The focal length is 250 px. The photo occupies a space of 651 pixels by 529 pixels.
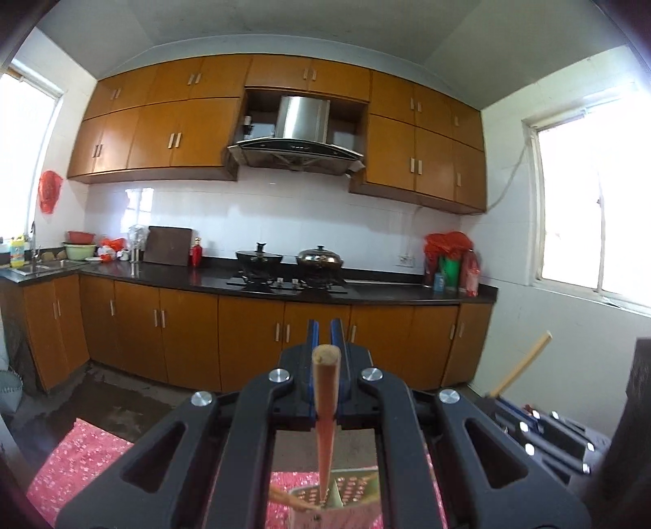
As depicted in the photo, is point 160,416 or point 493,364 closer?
point 160,416

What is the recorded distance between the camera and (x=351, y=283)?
6.074ft

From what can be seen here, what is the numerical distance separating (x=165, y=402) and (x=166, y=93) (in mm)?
2175

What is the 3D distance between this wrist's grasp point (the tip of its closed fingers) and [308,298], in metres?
1.255

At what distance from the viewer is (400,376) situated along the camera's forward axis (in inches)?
60.91

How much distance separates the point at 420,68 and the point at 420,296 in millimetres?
1916

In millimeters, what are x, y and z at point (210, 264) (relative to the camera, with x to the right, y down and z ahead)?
(-873, -7, 1797)

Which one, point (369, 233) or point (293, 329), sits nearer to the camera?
point (293, 329)

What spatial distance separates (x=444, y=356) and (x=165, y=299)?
1892 millimetres

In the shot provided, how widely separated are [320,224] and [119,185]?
1.904 metres

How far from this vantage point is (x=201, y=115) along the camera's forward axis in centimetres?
134.5

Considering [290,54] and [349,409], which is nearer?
[349,409]

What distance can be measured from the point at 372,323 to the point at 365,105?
152.3 centimetres

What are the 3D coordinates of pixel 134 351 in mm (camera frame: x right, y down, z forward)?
(-1267, 575, 1239)

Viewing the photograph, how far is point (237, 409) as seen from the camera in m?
0.060

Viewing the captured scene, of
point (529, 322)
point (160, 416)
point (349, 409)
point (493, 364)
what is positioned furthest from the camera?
point (493, 364)

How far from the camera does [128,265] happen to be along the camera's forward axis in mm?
1454

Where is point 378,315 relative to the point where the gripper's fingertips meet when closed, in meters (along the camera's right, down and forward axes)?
(0.326, 0.267, 1.329)

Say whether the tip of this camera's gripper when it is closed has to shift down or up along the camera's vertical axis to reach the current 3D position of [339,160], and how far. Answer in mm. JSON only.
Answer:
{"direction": "up", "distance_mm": 722}

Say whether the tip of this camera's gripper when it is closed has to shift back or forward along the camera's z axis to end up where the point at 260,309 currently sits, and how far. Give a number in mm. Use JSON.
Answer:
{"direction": "forward", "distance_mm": 1215}

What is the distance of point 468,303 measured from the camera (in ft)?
5.113

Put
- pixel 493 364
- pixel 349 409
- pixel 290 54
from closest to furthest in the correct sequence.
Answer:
pixel 349 409 < pixel 290 54 < pixel 493 364

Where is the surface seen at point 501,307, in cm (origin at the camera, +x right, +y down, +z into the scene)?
(134.6, 32.0, 153.1)

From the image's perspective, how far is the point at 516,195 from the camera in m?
1.413

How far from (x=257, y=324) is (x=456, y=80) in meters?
2.452

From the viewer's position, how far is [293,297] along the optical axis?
1.366 m

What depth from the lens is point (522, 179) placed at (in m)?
1.337
